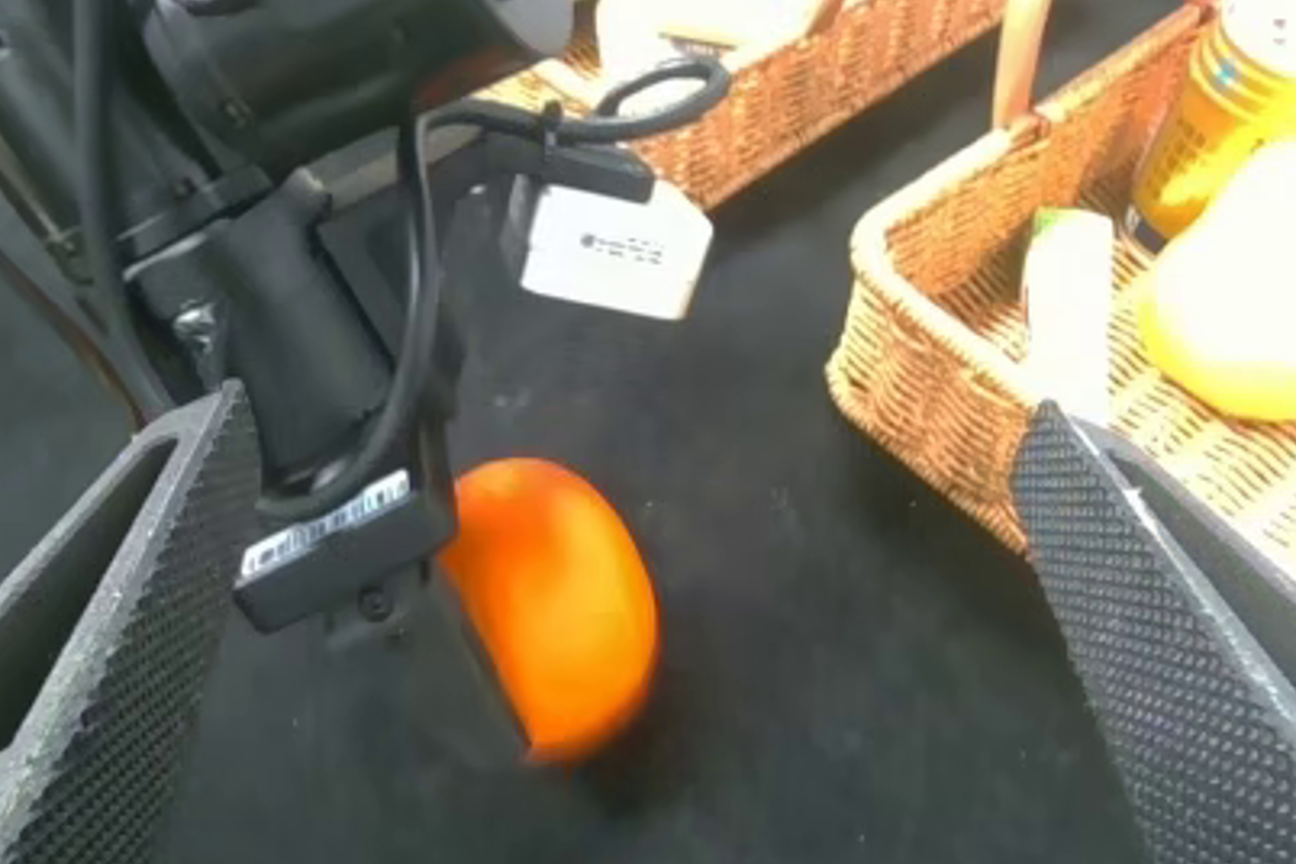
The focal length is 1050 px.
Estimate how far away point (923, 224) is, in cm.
35.5
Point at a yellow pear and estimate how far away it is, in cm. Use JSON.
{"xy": [1268, 314], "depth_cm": 32.7}
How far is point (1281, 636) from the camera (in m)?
0.091
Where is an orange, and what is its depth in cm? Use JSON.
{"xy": [546, 569], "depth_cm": 27.5}
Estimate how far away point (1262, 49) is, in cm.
33.2
